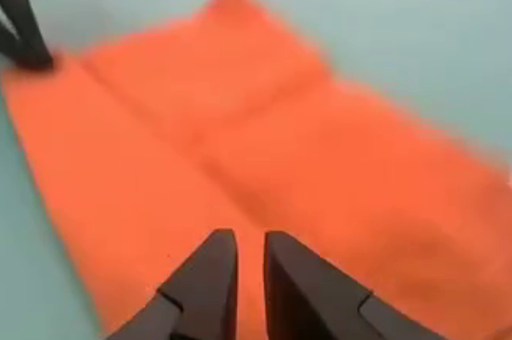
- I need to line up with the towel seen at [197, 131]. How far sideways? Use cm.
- Left by 1.2 centimeters
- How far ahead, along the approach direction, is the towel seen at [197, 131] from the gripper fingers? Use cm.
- 13.1 centimeters
